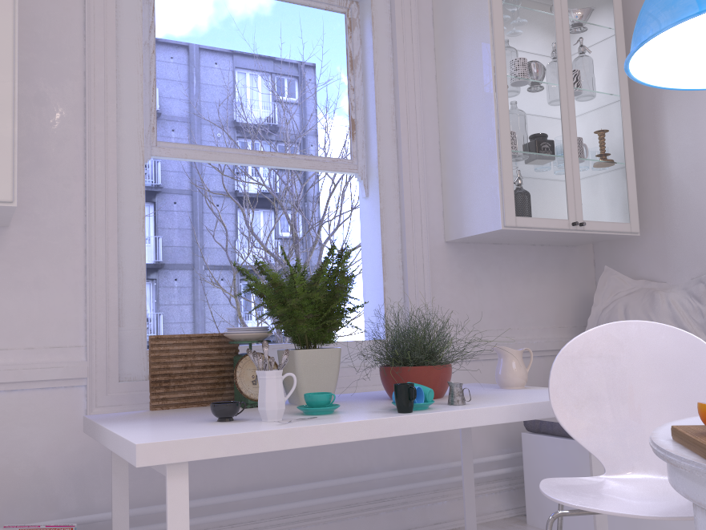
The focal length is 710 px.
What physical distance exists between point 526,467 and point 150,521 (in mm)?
1556

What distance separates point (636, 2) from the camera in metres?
3.48

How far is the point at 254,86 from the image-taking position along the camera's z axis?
119 inches

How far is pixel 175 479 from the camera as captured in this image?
158 cm

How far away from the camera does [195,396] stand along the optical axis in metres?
2.30

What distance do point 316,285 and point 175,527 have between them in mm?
848

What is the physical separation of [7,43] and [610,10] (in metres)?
2.62

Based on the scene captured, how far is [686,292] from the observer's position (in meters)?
3.21

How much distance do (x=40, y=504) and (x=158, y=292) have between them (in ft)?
12.1

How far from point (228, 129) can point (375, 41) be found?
0.81m

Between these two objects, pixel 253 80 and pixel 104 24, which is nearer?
pixel 104 24

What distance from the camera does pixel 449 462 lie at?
123 inches

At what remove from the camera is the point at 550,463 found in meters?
2.92

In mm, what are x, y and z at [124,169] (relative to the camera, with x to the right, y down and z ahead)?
(-840, -350, 2599)

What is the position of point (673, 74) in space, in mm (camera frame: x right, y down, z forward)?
(794, -472, 1776)

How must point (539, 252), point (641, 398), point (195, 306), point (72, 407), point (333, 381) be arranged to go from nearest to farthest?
point (641, 398), point (333, 381), point (72, 407), point (539, 252), point (195, 306)

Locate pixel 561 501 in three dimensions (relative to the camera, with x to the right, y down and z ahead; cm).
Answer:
(46, 53, 159)

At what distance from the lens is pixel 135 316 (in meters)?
2.56

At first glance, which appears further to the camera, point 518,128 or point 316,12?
point 316,12

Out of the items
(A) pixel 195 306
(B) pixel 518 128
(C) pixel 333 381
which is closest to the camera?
(C) pixel 333 381

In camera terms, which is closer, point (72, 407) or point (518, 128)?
point (72, 407)

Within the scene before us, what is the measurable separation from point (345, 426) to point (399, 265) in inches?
57.3

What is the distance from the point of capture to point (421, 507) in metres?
3.02
